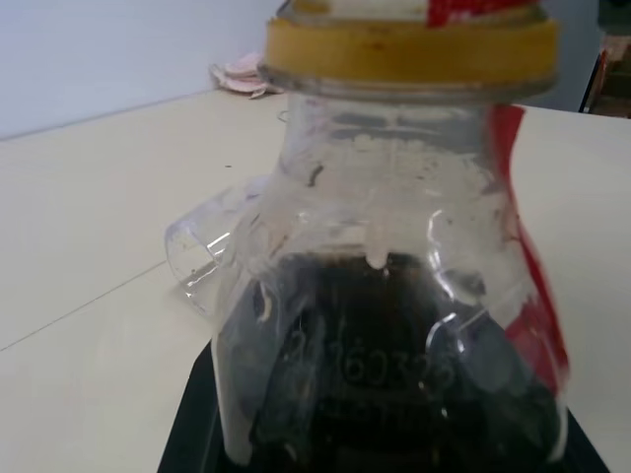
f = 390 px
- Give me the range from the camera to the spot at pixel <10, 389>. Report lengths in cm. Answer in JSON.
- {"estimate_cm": 18.4}
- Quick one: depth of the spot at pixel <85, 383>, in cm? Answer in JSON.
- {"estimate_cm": 18.7}
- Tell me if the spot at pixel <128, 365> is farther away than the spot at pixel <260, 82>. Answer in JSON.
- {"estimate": false}
